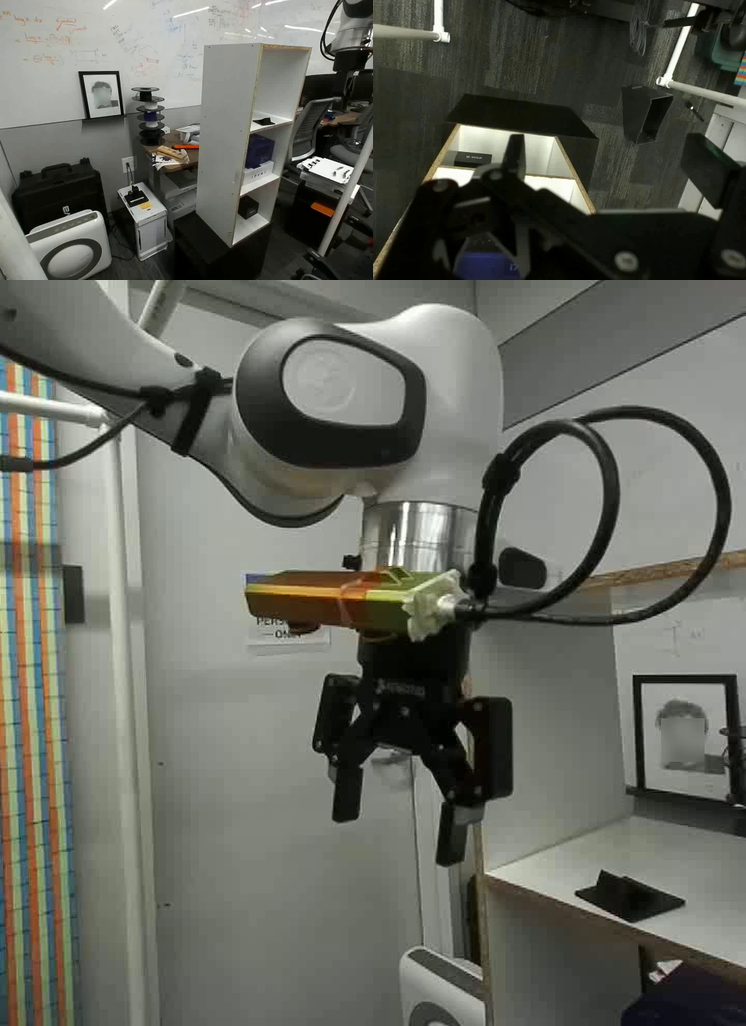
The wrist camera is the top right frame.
In this photo, of pixel (715, 187) and pixel (498, 137), the one closer to the camera is pixel (715, 187).
The image puts pixel (474, 142) at a depth of 918 millimetres.
The z-distance from the camera to pixel (499, 152) is 937 millimetres.
The estimated distance from pixel (715, 187) to pixel (498, 137) is 842 millimetres.
